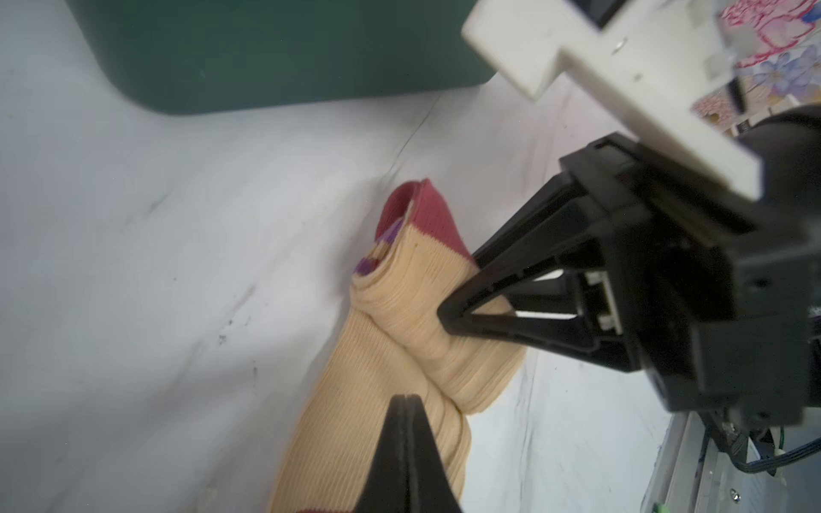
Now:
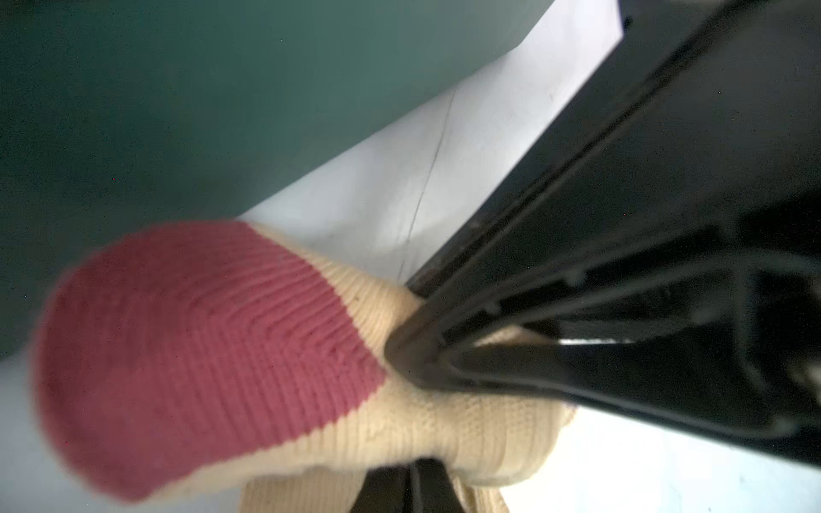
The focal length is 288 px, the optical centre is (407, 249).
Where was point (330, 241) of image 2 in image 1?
[356, 141]
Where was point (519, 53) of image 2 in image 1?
[487, 89]
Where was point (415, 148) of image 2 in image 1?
[413, 116]
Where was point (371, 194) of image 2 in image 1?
[383, 128]
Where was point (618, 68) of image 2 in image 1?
moved
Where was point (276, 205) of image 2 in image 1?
[329, 112]
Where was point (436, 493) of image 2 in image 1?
on the gripper
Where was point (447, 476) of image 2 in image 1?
on the gripper
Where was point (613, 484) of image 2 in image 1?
hidden
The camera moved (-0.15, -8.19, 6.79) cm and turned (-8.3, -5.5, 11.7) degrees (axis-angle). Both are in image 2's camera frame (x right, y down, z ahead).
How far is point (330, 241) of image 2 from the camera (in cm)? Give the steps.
Same point in image 1: (356, 141)
Lens distortion: small
With the camera's turn undone = (356, 141) rotated by (8.3, 5.5, -11.7) degrees = (355, 104)
Shift in y = 104 - 241 = -137 px
Pixels from centre = 104 - 249 = -145 px
Depth = (focal length * move down - pixels from centre * move ahead) / shift = (288 * (-8.19) - (-145) * 6.79) / (-137) = (-2358.72 - (-984.55)) / (-137) = -1374.17 / (-137) = 10.0 cm
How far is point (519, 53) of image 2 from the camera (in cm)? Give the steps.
Same point in image 1: (487, 89)
Lens distortion: small, but non-square pixels can throw off triangulation
Depth ≈ 18.3 cm
